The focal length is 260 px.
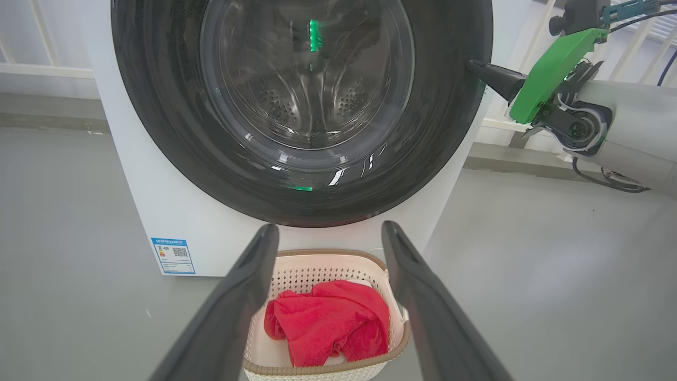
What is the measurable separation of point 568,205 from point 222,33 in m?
1.589

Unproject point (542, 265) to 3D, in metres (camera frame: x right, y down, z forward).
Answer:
(0.674, 0.203, 0.846)

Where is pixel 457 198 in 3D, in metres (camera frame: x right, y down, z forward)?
(0.516, -0.027, 1.139)

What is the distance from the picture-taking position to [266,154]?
46.0 centimetres

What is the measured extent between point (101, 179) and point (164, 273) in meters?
0.607

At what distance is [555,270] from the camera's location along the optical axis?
836mm

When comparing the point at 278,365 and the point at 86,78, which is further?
the point at 86,78

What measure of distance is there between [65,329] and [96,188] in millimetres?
559

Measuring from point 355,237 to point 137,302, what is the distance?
1.652 ft

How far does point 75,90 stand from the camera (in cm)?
119.9

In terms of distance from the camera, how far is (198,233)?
52.1cm

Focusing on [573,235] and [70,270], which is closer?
[70,270]

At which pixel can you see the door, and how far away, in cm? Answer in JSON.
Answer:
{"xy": [301, 105], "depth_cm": 43.3}

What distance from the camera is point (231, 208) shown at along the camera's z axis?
0.494 meters

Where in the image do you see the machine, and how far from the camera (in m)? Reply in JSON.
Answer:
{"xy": [169, 205], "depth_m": 0.477}

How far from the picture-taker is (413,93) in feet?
1.254

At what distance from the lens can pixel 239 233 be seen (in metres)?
0.531

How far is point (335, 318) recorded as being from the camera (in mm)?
446

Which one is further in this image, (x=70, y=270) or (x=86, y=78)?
(x=86, y=78)
